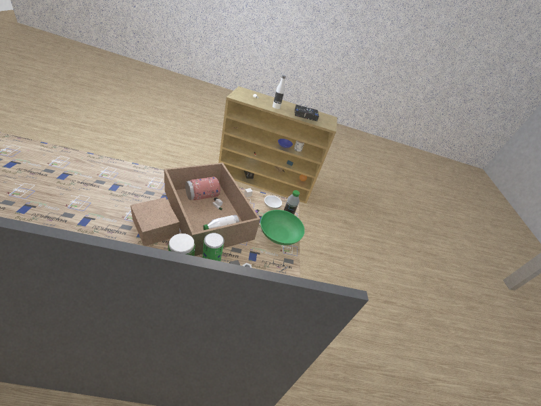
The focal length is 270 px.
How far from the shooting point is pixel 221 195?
125.4 centimetres

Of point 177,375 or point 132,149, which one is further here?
point 132,149

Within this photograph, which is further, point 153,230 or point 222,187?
point 222,187

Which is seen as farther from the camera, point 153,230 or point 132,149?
point 132,149

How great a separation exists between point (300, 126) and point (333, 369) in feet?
5.616

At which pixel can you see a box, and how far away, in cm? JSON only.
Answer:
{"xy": [155, 220], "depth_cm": 95.9}

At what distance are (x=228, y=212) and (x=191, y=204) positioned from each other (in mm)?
163

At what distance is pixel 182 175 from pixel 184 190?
3.10 inches

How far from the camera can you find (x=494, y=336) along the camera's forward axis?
1793 mm

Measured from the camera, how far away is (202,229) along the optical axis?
107.6 cm

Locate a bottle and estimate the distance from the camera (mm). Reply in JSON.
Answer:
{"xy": [292, 202], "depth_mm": 1178}

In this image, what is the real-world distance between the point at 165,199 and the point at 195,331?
0.559 m

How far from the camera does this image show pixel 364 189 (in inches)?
110.19

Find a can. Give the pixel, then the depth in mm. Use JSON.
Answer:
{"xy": [213, 247], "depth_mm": 876}

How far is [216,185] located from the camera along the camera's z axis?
1.175m

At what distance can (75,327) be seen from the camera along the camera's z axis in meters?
0.697

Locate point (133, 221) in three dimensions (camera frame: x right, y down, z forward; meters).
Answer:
(-0.521, 0.071, 1.026)

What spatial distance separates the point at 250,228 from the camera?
103.3cm

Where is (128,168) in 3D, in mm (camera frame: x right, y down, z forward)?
(-659, -158, 1249)

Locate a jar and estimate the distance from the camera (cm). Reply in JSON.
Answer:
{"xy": [202, 188], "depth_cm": 114.5}

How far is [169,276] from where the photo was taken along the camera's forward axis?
0.514 m
